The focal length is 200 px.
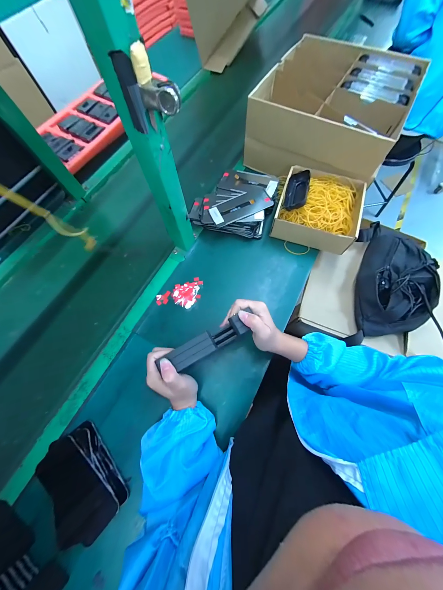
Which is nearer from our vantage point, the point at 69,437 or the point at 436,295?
the point at 69,437

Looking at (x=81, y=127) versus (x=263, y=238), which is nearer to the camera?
(x=263, y=238)

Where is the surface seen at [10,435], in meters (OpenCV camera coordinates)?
(-0.499, 0.334, 0.483)

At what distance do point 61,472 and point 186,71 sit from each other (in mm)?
1419

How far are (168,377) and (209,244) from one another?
350 millimetres

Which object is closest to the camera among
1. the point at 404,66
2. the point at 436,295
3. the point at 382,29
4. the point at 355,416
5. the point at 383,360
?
the point at 355,416

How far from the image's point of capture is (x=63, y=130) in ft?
2.234

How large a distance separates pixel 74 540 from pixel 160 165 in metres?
0.623

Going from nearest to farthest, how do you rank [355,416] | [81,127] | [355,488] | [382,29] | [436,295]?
[355,488] < [355,416] < [436,295] < [81,127] < [382,29]

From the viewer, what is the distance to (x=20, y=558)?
33.5 centimetres

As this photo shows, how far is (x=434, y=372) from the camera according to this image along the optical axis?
28.5cm

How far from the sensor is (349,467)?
16.8cm

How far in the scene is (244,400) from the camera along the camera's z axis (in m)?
0.426

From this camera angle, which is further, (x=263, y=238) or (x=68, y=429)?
(x=263, y=238)

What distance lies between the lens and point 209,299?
0.511 m

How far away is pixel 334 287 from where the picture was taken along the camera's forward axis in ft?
1.841

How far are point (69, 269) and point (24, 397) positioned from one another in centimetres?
35.5

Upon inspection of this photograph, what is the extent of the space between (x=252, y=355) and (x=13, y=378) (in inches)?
21.50

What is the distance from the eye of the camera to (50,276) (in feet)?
1.916

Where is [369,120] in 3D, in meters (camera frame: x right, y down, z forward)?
(0.379, -0.447, 0.521)

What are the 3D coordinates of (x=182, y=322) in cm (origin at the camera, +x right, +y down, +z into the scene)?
(-9.5, 6.7, 50.0)

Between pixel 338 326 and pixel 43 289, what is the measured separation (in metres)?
0.795

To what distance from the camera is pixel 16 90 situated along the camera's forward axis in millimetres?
1185
